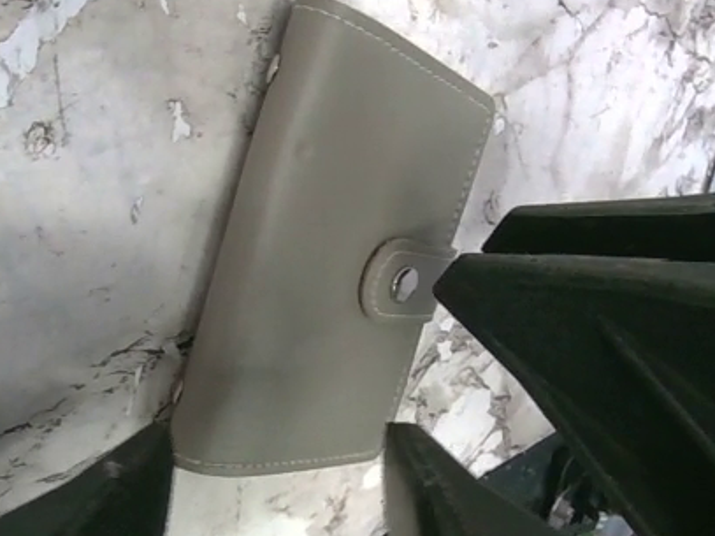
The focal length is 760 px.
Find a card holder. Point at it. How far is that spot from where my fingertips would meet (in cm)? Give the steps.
Where the fingertips would meet: pixel (277, 440), depth ≈ 14.9 cm
Card holder: pixel (371, 125), depth ≈ 16.5 cm
Ahead = object depth − fingertip depth = 16.5 − 14.9 = 1.6 cm
Right of the fingertips ≈ 2.0 cm
Down from the fingertips ≈ -6.6 cm
Straight-line distance = √(ahead² + right² + down²) = √(1.6² + 2.0² + (-6.6)²) = 7.1 cm
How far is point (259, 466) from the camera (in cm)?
18.8
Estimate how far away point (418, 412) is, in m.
0.272
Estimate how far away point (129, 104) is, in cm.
14.1
